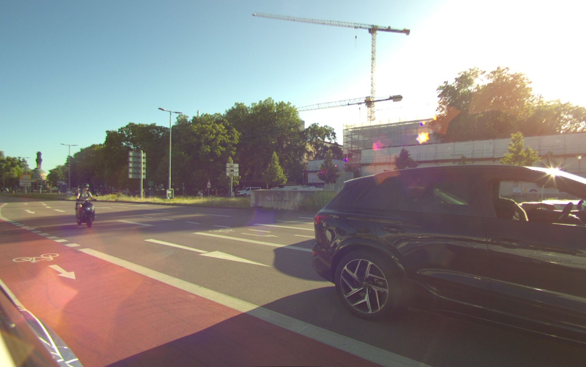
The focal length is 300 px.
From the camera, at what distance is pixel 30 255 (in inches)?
271

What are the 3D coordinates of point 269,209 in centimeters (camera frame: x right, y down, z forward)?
(-105, 153, 1745)

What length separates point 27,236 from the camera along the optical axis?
968 centimetres

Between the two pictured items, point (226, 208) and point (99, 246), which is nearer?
point (99, 246)

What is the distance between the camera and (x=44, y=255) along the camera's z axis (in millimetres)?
6899

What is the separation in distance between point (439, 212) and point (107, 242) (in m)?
8.74

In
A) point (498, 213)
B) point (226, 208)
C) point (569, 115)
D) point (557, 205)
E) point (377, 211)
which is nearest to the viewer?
point (498, 213)

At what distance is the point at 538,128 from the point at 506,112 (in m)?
6.20

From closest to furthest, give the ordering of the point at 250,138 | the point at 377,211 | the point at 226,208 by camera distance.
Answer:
the point at 377,211 → the point at 226,208 → the point at 250,138

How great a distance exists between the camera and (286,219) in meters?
13.5

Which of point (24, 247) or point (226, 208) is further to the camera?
point (226, 208)

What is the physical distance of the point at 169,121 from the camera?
29.1 meters

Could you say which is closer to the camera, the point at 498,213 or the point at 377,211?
the point at 498,213

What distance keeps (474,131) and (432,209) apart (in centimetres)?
5788

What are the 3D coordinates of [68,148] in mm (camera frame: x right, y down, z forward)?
(-35170, -5271, 48740)

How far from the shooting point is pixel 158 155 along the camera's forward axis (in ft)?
244

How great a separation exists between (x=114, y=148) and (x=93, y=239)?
268 ft

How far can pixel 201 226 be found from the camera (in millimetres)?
11795

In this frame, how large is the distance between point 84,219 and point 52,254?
18.0 ft

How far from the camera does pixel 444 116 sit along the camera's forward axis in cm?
5926

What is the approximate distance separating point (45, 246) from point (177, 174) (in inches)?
2108

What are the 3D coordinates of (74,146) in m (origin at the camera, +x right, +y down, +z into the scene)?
(-34.59, -5.65, 49.12)

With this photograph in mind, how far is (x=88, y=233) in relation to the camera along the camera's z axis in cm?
1024
